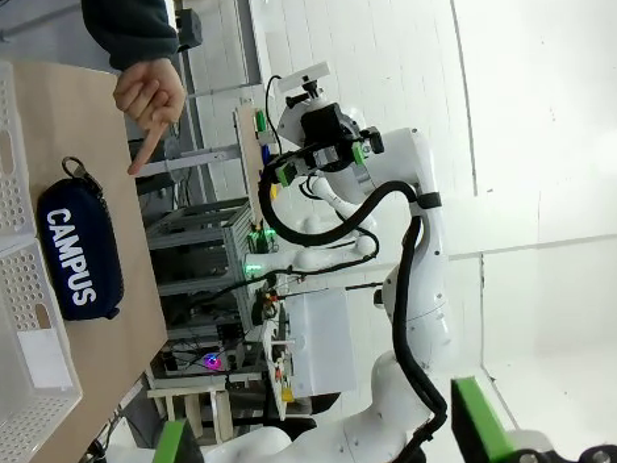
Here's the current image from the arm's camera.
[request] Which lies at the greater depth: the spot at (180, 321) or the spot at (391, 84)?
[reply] spot at (391, 84)
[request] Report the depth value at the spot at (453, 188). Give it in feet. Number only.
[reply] 14.2
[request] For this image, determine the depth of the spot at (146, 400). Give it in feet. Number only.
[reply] 8.3
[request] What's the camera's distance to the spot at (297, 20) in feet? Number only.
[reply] 13.3
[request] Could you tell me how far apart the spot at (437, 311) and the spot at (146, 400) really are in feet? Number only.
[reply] 7.4
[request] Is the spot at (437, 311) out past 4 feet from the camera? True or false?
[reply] False.
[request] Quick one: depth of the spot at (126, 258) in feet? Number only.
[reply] 2.9
